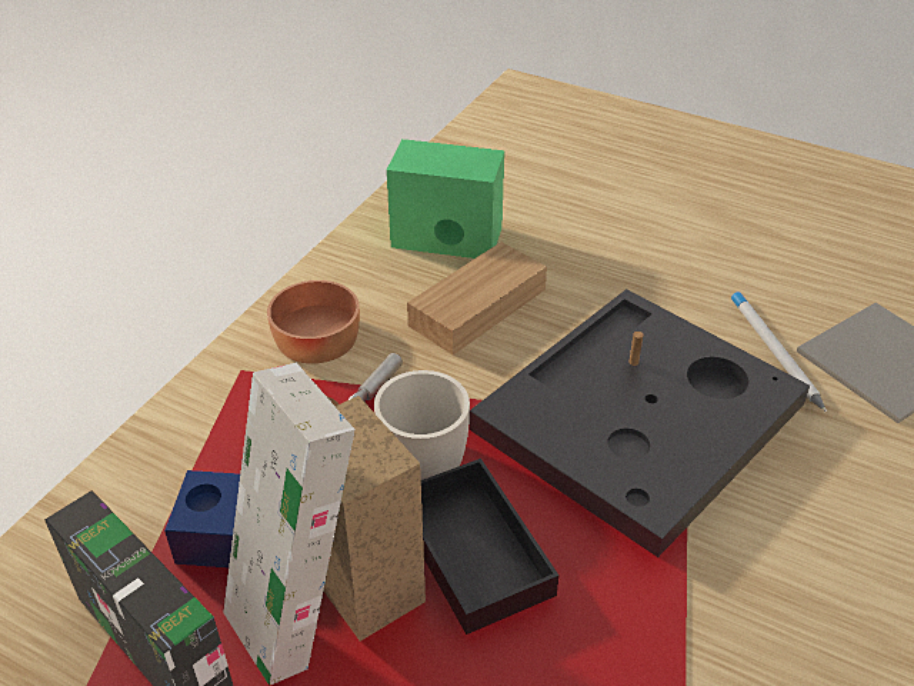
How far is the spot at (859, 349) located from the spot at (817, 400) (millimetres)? 77 millimeters
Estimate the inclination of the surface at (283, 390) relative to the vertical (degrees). 75 deg
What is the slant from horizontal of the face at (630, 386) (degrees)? 0 deg
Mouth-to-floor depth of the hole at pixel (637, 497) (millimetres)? 5 millimeters
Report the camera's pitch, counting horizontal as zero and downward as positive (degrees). 42 deg
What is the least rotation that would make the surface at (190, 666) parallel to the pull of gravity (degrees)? 0 deg
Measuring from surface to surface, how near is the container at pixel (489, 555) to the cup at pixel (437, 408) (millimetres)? 3 millimeters
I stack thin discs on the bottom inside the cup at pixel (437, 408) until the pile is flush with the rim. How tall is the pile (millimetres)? 56 millimeters
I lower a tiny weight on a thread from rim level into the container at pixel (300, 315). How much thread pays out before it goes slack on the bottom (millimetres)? 23 millimeters
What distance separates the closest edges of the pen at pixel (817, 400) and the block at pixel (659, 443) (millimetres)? 6 millimeters
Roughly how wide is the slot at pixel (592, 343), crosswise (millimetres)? 28 millimeters
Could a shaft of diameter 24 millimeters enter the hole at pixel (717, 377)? Yes
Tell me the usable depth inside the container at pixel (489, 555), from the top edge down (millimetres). 20 millimeters
